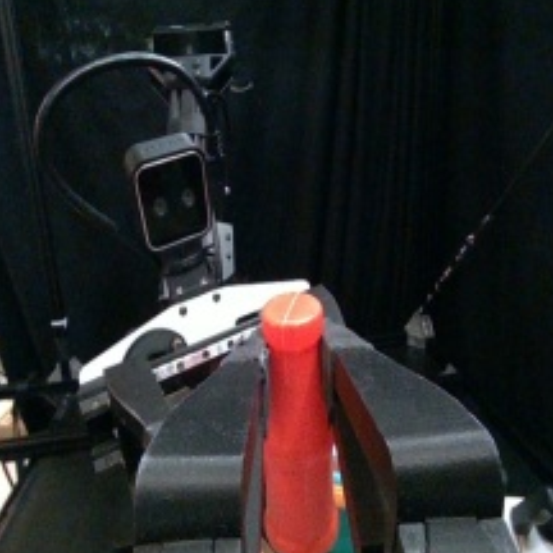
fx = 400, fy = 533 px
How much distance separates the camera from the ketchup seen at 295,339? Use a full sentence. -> The ketchup seen at 295,339 sits 12.1 cm from the camera.
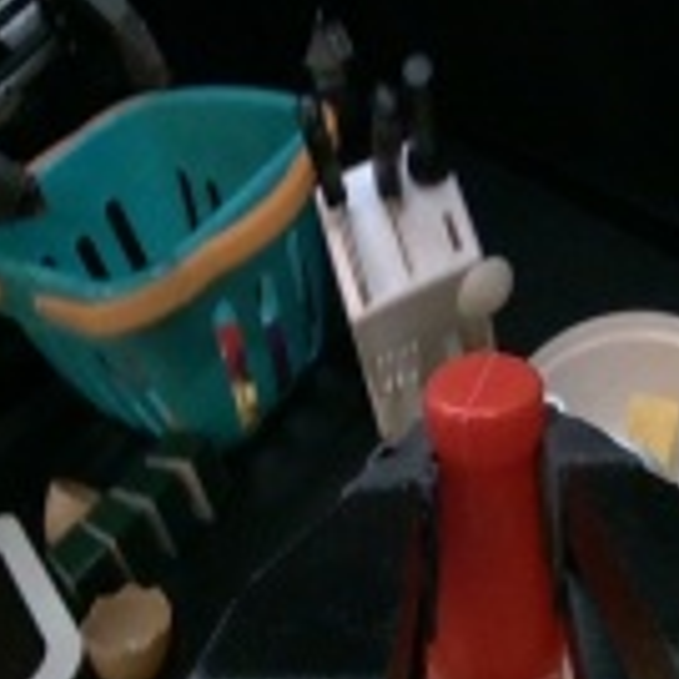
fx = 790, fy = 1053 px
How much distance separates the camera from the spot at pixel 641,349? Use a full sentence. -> The spot at pixel 641,349 sits 37.1 cm from the camera.
